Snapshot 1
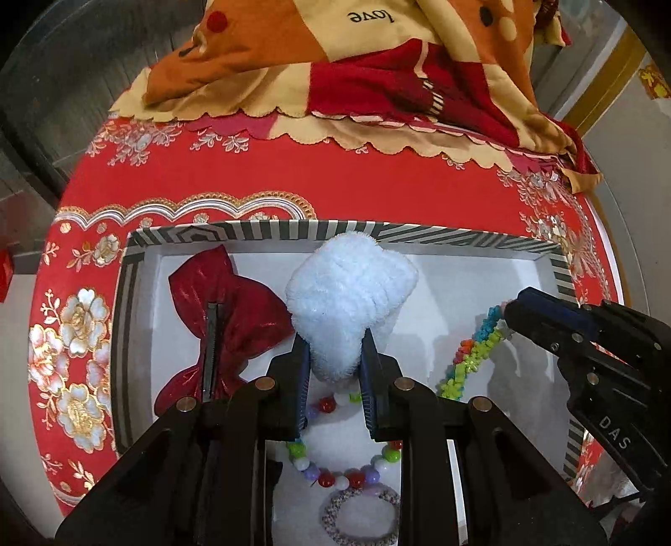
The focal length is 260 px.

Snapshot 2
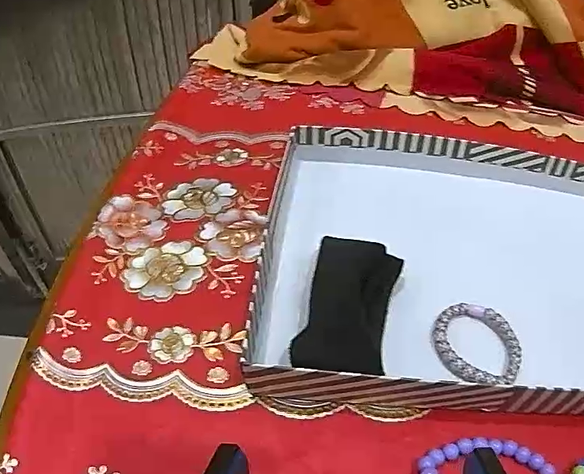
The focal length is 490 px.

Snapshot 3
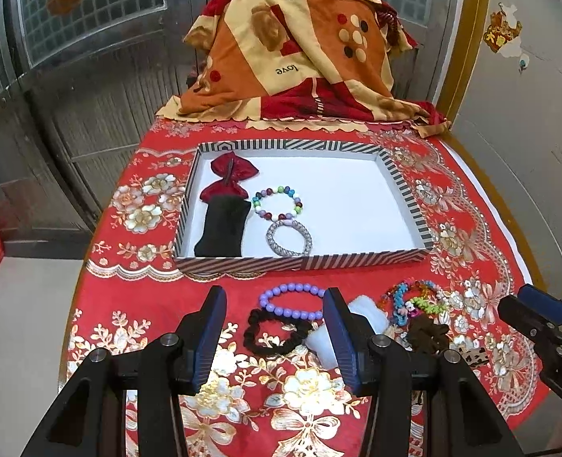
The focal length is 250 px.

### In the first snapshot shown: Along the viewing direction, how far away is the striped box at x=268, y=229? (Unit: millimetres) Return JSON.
{"estimate_mm": 134}

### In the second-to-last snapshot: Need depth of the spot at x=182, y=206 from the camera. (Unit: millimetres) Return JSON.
{"estimate_mm": 392}

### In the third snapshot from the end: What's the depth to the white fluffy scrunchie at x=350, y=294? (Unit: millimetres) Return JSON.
{"estimate_mm": 112}

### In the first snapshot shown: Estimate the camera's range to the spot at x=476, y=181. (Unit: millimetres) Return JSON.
{"estimate_mm": 219}

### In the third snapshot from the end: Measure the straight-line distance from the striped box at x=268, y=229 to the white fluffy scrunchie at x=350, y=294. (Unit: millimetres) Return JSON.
{"estimate_mm": 58}

